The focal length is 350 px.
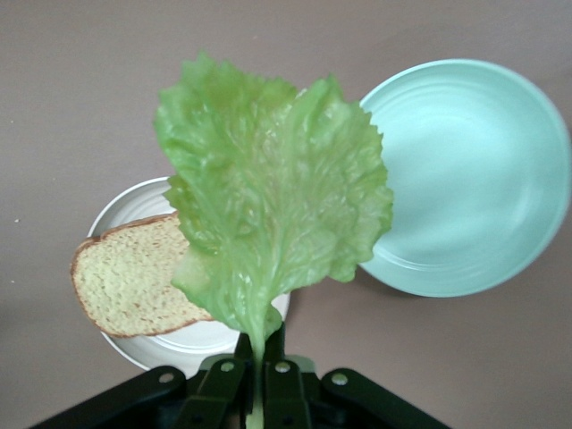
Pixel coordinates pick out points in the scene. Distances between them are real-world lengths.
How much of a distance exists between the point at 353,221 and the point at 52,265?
34.9 centimetres

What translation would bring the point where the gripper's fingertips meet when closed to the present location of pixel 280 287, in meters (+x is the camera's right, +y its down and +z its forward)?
(0.008, -0.032, -0.029)

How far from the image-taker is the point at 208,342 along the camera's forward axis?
13.76 inches

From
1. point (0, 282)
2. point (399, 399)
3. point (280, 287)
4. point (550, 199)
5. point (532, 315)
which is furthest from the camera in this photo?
point (0, 282)

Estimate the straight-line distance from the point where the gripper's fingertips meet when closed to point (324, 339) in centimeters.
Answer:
20.0

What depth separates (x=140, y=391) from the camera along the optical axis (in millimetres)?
103

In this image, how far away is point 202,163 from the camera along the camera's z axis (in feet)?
0.445

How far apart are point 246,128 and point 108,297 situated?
255 millimetres

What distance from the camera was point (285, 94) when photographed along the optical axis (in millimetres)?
143

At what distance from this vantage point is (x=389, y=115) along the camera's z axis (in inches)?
11.92

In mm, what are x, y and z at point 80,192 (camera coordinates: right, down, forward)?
(-207, -23, 342)

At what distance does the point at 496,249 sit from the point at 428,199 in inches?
2.95

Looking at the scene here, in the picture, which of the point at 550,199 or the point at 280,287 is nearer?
the point at 280,287

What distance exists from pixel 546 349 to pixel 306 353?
23.3cm

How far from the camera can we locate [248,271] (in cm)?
13.6

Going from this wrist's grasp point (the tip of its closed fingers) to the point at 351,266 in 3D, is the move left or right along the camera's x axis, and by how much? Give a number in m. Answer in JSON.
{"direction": "right", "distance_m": 0.037}

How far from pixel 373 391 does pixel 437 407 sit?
311 millimetres

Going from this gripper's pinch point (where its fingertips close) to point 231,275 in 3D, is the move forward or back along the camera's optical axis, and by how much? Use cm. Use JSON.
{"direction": "back", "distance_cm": 2.7}

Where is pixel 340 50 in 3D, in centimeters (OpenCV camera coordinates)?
(4.7, -14.7, 30.5)

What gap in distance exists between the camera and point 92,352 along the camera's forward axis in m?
0.368

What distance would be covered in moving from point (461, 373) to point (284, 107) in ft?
1.096

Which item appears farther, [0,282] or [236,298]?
[0,282]

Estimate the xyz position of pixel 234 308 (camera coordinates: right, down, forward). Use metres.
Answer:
(-0.021, 0.036, 0.135)

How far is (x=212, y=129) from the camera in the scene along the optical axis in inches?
5.38

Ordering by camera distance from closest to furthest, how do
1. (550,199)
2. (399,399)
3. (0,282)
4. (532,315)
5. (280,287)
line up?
(399,399) → (280,287) → (550,199) → (532,315) → (0,282)

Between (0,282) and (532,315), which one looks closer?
(532,315)

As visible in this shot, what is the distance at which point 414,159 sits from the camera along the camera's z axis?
309 mm
